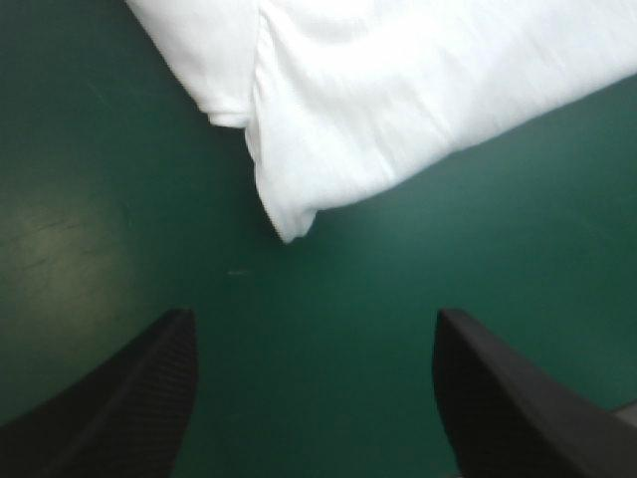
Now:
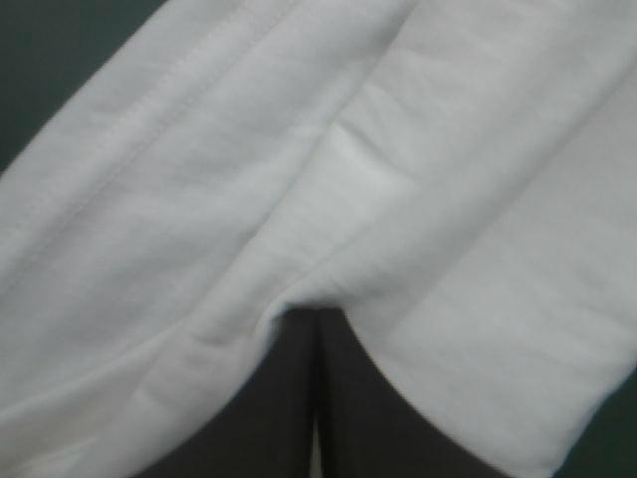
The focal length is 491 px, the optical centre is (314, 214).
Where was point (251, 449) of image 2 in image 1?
on the gripper
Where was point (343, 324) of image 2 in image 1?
on the gripper
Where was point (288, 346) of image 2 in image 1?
on the gripper
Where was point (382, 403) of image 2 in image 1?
on the gripper
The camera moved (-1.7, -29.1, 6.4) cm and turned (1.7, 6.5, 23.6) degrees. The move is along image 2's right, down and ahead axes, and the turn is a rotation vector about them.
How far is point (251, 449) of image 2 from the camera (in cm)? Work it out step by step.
Match in image 1: it moves with the camera, so can't triangulate
Estimated depth ≈ 6.4 cm
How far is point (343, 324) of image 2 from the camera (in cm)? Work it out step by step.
Match in image 1: it moves with the camera, so can't triangulate
Estimated depth ≈ 10.6 cm
